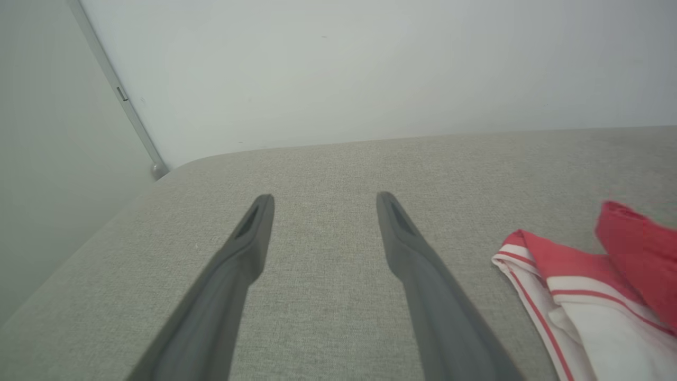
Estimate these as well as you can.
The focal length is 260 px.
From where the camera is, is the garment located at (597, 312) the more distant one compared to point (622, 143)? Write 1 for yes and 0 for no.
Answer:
0
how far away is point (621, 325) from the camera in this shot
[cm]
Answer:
14.3cm
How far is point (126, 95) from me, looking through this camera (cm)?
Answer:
69.7cm
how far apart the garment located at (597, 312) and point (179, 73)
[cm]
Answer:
83.5cm
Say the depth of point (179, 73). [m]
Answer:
0.650m
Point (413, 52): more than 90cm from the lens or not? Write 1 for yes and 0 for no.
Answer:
0
